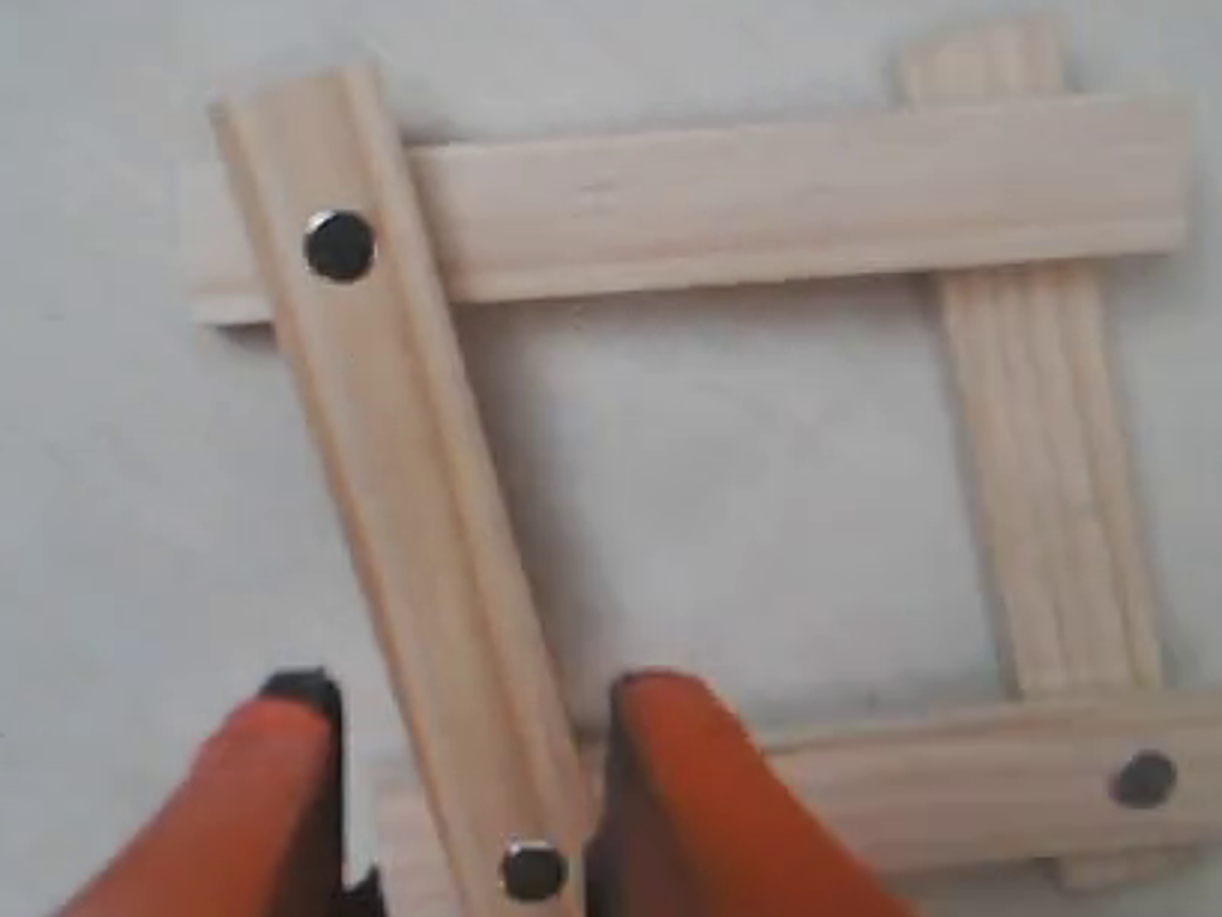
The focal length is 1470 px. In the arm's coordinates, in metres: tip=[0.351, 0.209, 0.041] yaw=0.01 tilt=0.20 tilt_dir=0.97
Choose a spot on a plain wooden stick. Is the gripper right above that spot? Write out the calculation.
Plain wooden stick: at (1073, 178)
Where the gripper would land: (438, 612)
Error right in the picture ≈ 0.069 m
Error up in the picture ≈ 0.047 m
Picture right, in the arm's axes = (cos(yaw), sin(yaw)) = (cos(0.01), sin(0.01)) = (1.000, 0.010)
Picture up, in the arm's axes = (-sin(yaw), cos(yaw)) = (-0.010, 1.000)
Move = error right · picture right + error up · picture up = 0.069 · (1.000, 0.010) + 0.047 · (-0.010, 1.000) = (0.069, 0.048) m
Goal = tip + move = (0.351, 0.209) + (0.069, 0.048) = (0.420, 0.257) m
Distance to move = √(0.069² + 0.048²) = 0.084 m
Lined up (within 0.02 m)? 0.084 ≥ 0.02, so no
